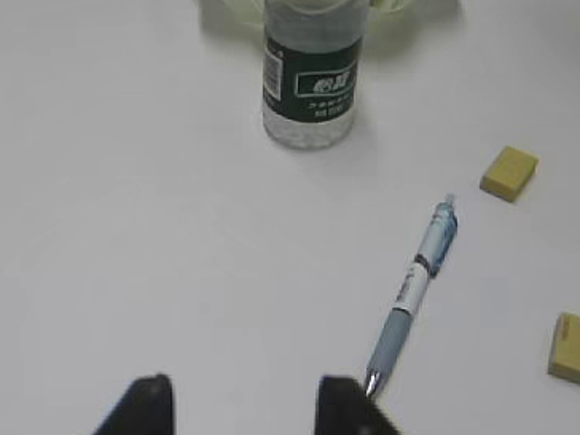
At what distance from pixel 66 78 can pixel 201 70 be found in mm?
96

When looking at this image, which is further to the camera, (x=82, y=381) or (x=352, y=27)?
(x=352, y=27)

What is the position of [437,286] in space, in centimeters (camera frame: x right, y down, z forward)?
(8.0, 3.7, 43.6)

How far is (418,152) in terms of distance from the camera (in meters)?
0.506

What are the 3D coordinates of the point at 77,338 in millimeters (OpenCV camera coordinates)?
(-111, 64, 403)

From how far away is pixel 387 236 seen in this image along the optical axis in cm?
45.8

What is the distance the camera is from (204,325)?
41.2 centimetres

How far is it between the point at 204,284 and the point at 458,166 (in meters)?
0.179

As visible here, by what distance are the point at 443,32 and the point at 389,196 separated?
0.175m

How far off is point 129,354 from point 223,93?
21.4 cm

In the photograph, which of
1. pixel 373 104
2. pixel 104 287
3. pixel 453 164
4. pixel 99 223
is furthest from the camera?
pixel 373 104

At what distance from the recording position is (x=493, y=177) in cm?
47.9

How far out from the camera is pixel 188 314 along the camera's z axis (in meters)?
0.416

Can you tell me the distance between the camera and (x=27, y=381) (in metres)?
0.386

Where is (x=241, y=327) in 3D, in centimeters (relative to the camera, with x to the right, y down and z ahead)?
(-2.6, 5.8, 41.2)

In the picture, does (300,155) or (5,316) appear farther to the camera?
(300,155)

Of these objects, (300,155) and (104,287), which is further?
(300,155)

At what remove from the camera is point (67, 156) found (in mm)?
493

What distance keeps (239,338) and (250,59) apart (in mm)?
237

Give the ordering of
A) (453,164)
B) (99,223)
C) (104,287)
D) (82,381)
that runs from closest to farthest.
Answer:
(82,381) → (104,287) → (99,223) → (453,164)

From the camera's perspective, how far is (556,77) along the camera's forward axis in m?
0.560

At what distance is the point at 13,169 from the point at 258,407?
226 mm

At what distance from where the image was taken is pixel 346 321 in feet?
1.369
